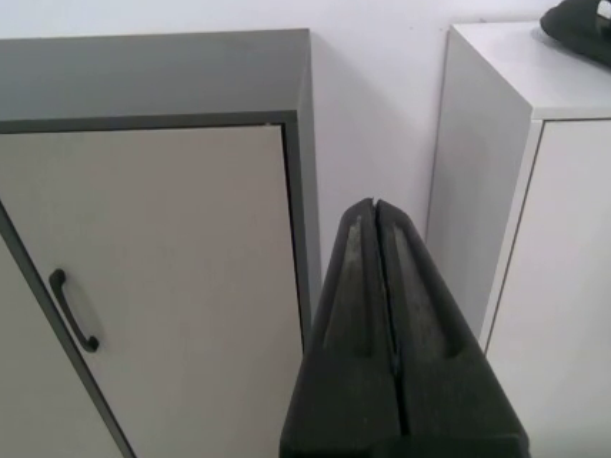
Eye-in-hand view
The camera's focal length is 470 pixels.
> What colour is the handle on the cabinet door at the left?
The handle is dark grey or black.
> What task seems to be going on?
Unclear, possibly approaching the cabinets
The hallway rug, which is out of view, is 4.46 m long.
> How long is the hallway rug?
4.46 m
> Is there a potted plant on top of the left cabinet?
No, there is no potted plant on it.
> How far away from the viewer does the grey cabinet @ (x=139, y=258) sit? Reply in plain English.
Maybe 413 millimeters.
